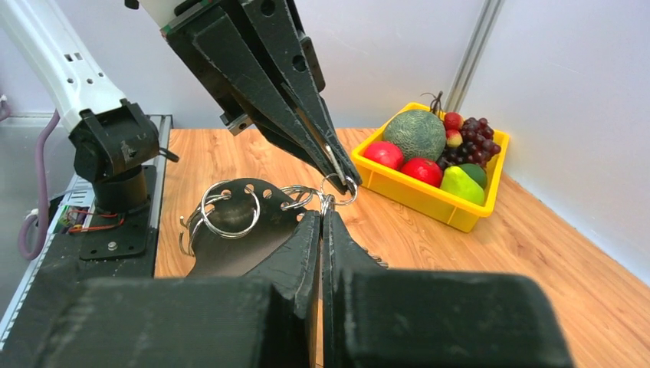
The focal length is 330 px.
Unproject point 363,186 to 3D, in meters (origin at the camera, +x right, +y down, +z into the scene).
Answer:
(0.077, 0.008, 0.607)

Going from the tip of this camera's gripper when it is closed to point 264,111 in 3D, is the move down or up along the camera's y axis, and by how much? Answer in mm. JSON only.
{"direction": "up", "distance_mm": 58}

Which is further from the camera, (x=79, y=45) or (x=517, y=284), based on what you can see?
(x=79, y=45)

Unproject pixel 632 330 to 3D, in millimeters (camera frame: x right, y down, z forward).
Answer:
(414, 197, 435)

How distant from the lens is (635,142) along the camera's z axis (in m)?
0.537

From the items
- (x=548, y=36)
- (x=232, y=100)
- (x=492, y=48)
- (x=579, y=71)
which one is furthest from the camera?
(x=492, y=48)

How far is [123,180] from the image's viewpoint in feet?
1.380

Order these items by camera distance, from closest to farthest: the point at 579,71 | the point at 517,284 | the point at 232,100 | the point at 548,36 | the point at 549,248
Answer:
1. the point at 517,284
2. the point at 232,100
3. the point at 549,248
4. the point at 579,71
5. the point at 548,36

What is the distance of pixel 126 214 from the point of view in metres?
0.450

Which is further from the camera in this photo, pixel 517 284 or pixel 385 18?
pixel 385 18

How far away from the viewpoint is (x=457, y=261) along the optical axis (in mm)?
489

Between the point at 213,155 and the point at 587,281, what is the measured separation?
65.5 cm

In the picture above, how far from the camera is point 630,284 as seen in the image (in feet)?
1.658

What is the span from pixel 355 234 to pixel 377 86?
1.503 feet

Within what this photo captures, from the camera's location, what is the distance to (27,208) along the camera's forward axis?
441mm

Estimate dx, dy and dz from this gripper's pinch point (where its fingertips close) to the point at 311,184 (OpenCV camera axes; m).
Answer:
(-0.012, -0.014, 0.447)

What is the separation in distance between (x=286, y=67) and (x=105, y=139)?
29.1cm

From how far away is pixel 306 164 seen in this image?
64.4cm

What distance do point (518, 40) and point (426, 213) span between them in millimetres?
480

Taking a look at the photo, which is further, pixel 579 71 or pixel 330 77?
pixel 330 77

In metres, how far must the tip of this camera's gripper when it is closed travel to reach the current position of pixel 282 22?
0.103

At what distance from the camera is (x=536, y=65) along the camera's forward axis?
690 millimetres

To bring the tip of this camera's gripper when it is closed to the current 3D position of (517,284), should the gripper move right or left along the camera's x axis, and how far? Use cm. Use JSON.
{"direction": "right", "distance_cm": 2.7}

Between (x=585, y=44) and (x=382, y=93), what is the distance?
408 mm

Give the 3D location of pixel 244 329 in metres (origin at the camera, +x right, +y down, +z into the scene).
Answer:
(-0.007, 0.014, 0.031)

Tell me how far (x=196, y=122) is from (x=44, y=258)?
428 millimetres

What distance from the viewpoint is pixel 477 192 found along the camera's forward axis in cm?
53.0
